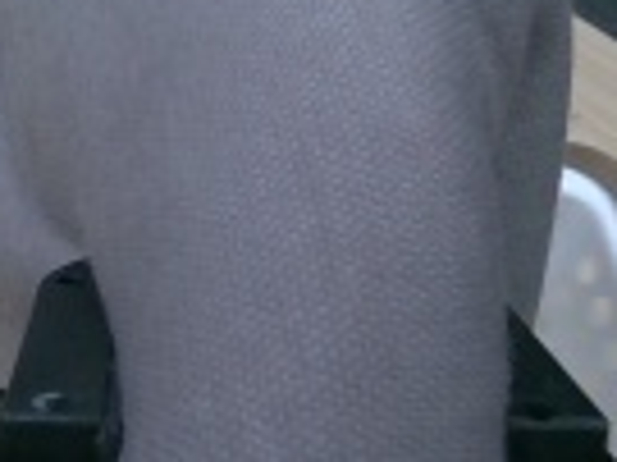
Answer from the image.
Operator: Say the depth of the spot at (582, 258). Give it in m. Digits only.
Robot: 0.298
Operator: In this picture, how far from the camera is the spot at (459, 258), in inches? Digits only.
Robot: 3.0
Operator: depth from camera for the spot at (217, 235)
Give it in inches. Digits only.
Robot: 3.0
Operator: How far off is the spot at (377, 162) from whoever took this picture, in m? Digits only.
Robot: 0.074
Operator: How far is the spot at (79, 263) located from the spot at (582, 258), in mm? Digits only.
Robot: 222
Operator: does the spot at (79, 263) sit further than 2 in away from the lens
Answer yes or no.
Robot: yes
